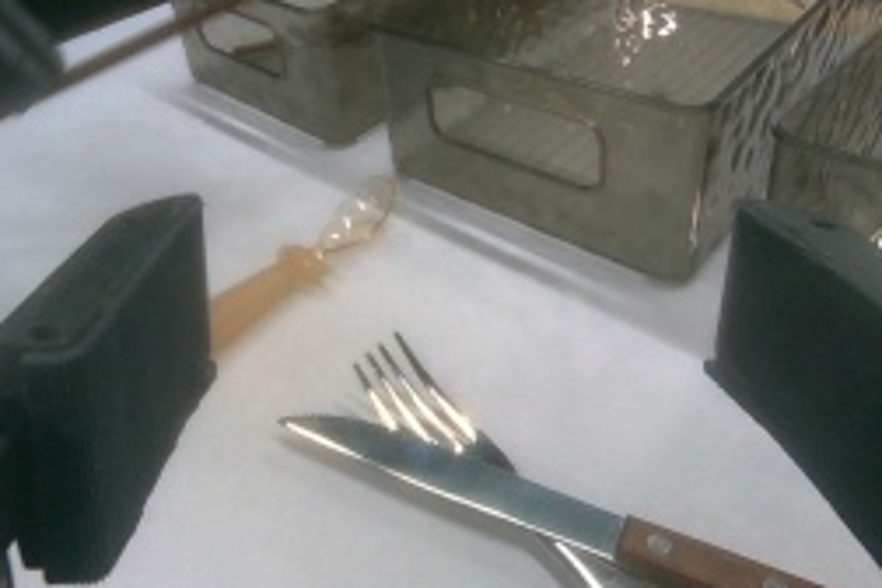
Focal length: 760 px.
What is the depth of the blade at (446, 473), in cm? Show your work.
Real size ~ 10.2 cm
Endpoints: (298, 416), (618, 539)
Apparent size = sqrt((618 - 298)**2 + (539 - 416)**2) = 343 px
Distance = focal length * real size / apparent size = 760 * 10.2 / 343 = 22.6 cm
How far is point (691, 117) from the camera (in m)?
0.242
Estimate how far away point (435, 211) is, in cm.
34.2
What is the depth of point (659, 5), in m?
0.499
